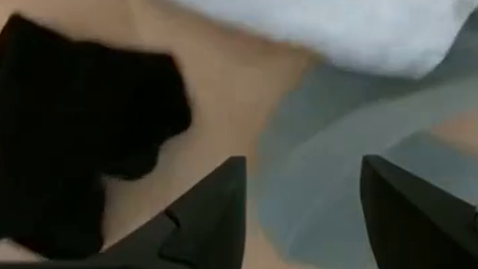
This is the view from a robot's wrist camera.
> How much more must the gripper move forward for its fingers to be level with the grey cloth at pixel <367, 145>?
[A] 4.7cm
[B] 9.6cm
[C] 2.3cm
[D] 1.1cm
B
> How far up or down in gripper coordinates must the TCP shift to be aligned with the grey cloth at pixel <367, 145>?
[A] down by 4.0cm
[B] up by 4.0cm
A
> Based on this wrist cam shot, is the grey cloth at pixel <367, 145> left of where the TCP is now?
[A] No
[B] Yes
A
